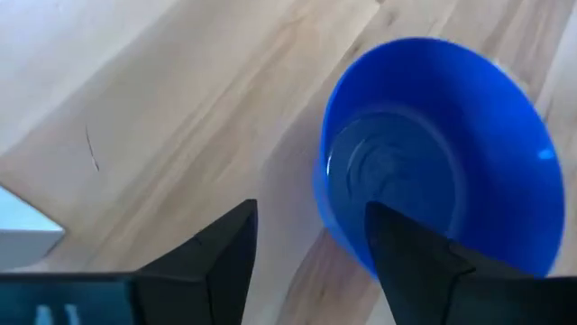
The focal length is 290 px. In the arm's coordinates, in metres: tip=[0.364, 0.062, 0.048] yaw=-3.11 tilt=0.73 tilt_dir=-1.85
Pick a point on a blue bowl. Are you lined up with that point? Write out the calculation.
Blue bowl: pixel (481, 190)
Where the gripper would land, going straight down: (288, 229)
Gap right in the image ≈ 0.104 m
Gap up in the image ≈ 0.022 m
Image right, in the arm's axes = (cos(yaw), sin(yaw)) = (cos(-3.11), sin(-3.11)) = (-1.000, -0.032)
Image up, in the arm's axes = (-sin(yaw), cos(yaw)) = (0.032, -1.000)
Move = gap right × image right + gap up × image up = 0.104 × (-1.000, -0.032) + 0.022 × (0.032, -1.000) = (-0.103, -0.025) m
Goal = tip + move = (0.364, 0.062) + (-0.103, -0.025) = (0.261, 0.037) m
Length of the move = √((-0.103)² + (-0.025)²) = 0.106 m
Lined up (within 0.02 m)? 0.106 ≥ 0.02, so no
